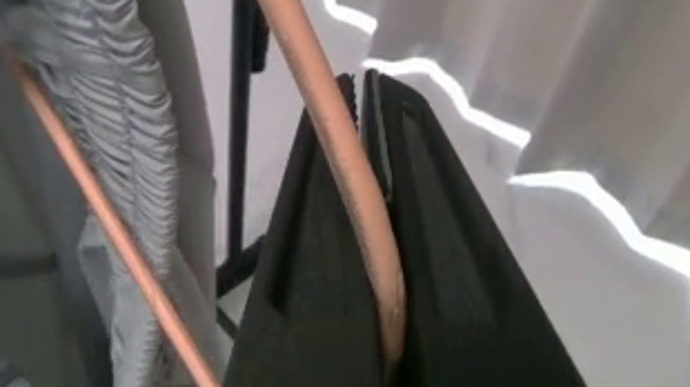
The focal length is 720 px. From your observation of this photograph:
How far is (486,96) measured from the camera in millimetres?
1481

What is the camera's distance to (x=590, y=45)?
120.8 centimetres

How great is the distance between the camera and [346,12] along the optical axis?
165.1 centimetres

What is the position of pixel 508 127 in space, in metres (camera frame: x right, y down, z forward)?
(0.329, -0.136, 1.477)

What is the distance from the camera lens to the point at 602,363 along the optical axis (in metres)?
1.206

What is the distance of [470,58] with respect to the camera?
1.474 metres

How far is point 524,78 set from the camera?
1400 mm

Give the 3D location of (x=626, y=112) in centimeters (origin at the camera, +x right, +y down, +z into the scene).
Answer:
(49.3, -14.5, 128.3)

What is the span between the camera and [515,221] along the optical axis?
1368mm

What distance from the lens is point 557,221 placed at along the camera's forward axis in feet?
4.518

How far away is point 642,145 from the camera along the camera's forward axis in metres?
1.294
